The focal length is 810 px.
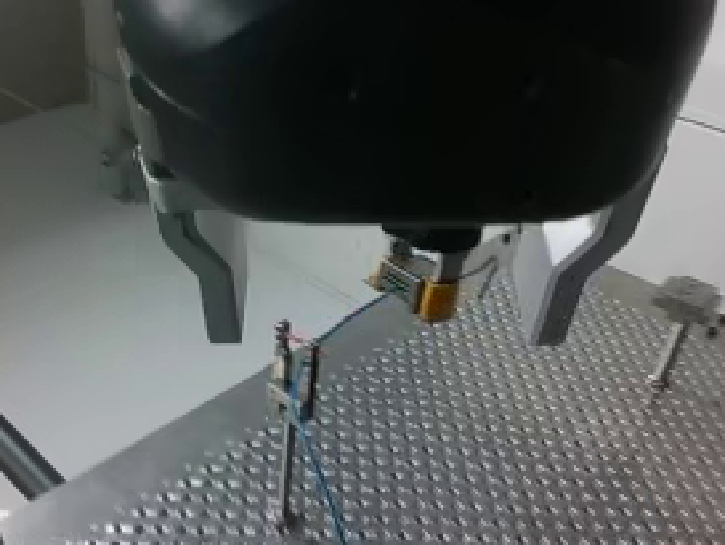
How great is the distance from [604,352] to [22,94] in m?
2.44

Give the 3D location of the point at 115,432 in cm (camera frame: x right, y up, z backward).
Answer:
(-48.0, -31.0, -155.0)

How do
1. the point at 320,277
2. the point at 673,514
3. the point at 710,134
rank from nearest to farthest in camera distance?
the point at 673,514 < the point at 710,134 < the point at 320,277

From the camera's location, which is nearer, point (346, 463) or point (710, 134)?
point (346, 463)

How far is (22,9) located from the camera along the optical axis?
100.51 inches

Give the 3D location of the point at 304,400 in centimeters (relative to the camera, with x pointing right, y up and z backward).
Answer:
(-3.6, -7.8, -49.3)

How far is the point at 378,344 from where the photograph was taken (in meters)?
0.75

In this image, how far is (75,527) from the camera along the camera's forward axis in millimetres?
547

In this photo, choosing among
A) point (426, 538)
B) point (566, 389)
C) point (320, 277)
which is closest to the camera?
point (426, 538)

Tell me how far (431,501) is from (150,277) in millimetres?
1505

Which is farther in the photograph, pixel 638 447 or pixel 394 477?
pixel 638 447

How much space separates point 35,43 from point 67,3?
6.76 inches

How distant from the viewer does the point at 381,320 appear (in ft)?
2.58

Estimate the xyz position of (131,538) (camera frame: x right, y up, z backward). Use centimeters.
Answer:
(-15.8, -18.1, -54.6)

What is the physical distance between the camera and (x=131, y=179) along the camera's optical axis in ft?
7.43

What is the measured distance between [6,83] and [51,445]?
157.3 centimetres

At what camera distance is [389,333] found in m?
0.77

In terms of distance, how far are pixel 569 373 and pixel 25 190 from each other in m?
1.96

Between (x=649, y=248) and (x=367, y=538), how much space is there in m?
0.65

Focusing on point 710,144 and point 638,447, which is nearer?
point 638,447

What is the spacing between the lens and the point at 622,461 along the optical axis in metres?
0.66

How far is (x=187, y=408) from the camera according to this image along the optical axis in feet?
5.32

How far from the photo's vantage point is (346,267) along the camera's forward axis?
1.90m
